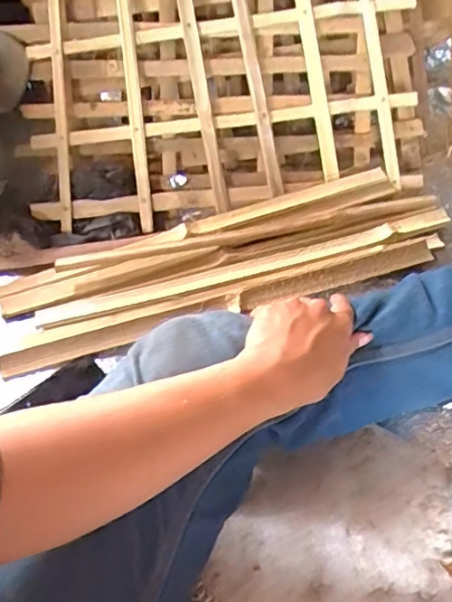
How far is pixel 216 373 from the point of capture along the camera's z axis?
0.402 m

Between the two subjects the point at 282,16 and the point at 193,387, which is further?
the point at 282,16

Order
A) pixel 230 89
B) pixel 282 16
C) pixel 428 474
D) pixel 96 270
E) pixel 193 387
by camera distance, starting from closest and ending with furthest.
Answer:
1. pixel 193 387
2. pixel 428 474
3. pixel 96 270
4. pixel 282 16
5. pixel 230 89

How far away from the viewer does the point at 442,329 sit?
52.9 cm

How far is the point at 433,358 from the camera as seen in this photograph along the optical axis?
520 millimetres

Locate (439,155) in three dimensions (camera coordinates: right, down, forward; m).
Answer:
(0.313, -0.214, 0.809)

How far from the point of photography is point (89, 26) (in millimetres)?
750

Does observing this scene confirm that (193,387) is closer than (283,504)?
Yes

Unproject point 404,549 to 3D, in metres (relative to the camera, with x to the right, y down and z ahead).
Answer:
(0.159, 0.222, 0.491)

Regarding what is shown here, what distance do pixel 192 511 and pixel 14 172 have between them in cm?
55.4

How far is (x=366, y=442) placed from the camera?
55.9cm

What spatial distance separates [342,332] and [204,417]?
15.6 cm

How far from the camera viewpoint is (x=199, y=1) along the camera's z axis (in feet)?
2.482

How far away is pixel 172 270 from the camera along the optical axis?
0.683 metres

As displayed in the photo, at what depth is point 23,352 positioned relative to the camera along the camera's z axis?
0.619 metres

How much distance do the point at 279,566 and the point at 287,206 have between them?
428 millimetres

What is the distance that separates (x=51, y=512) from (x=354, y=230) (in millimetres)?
506

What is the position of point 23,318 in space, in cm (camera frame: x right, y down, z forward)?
(-23.9, 2.1, 65.5)

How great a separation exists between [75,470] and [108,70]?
1.942 ft

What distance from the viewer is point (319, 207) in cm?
71.5

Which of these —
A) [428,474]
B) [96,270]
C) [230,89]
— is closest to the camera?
[428,474]

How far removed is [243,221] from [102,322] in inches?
8.58

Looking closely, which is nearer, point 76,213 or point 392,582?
point 392,582
